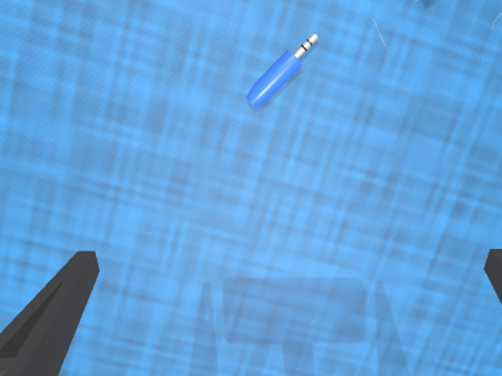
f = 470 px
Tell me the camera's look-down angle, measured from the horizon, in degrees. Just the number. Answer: 76
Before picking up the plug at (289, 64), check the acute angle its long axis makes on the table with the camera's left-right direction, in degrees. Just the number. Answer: 46
